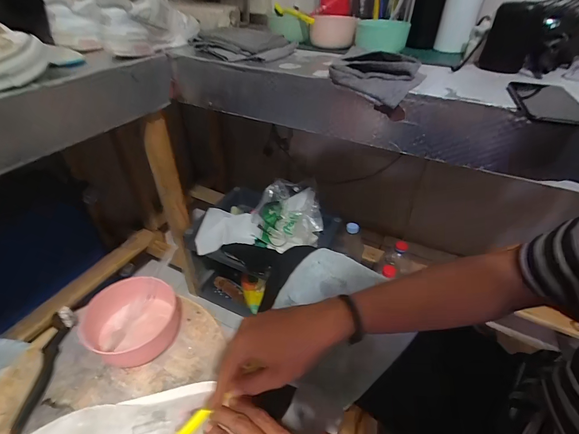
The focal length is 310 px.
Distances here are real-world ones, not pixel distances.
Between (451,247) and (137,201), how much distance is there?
1.178m

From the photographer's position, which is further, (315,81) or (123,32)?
(123,32)

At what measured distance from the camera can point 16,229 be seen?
3.305 ft

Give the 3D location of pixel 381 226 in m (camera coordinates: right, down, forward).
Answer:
(0.360, 0.036, 1.197)

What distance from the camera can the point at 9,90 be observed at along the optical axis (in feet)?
1.475

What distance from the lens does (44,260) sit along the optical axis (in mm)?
1077

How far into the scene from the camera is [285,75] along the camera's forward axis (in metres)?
0.550

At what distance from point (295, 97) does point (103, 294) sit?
17.64 inches

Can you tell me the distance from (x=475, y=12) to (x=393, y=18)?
0.161 m

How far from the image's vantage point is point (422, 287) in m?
0.341

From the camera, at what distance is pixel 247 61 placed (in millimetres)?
602

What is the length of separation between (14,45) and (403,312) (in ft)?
2.165

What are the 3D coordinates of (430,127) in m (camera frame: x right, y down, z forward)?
(0.221, -0.141, 0.481)

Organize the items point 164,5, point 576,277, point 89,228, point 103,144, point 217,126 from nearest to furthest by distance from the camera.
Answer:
1. point 576,277
2. point 164,5
3. point 103,144
4. point 89,228
5. point 217,126

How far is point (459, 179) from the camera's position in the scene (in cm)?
96.9

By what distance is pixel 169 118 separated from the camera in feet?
4.276

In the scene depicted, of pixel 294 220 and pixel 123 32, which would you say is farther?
pixel 294 220

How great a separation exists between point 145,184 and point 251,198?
38.4cm

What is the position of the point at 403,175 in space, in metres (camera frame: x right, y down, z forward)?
(0.374, -0.137, 1.002)

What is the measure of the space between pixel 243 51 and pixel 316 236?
49.6 centimetres

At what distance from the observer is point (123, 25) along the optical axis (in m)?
0.588

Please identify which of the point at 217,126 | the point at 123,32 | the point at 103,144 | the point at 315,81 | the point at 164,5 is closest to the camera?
the point at 315,81
